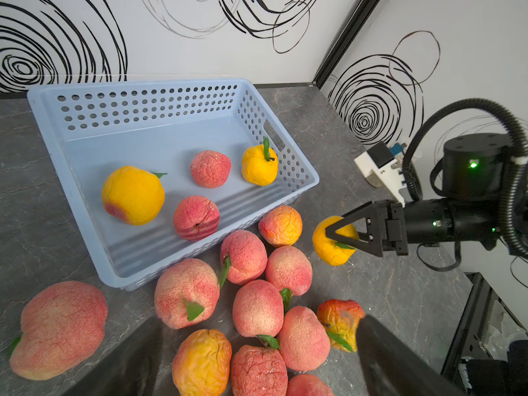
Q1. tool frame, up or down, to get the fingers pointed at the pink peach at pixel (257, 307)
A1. Shift down.

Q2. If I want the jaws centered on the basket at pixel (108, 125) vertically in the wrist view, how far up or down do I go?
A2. The basket is 0.028 m up.

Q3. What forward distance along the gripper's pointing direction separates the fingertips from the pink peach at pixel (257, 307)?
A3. Approximately 0.117 m.

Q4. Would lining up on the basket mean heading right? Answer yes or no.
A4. No

